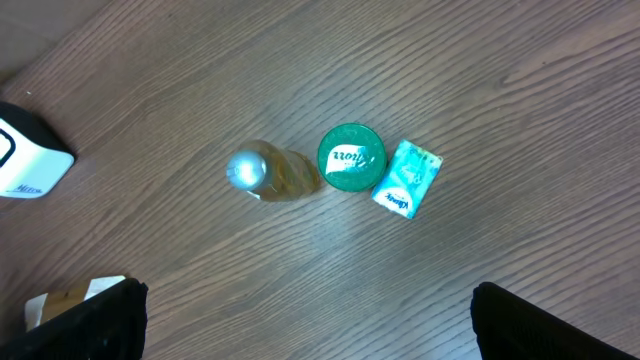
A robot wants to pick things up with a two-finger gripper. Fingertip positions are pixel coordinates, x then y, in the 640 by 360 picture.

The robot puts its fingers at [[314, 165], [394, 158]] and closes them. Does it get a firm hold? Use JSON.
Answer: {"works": false, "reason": "blocked"}

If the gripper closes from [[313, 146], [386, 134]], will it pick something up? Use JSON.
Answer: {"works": false, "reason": "blocked"}

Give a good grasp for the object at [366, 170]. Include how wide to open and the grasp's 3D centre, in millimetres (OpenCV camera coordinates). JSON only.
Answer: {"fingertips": [[348, 119], [354, 199]], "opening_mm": 80, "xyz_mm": [35, -20, 327]}

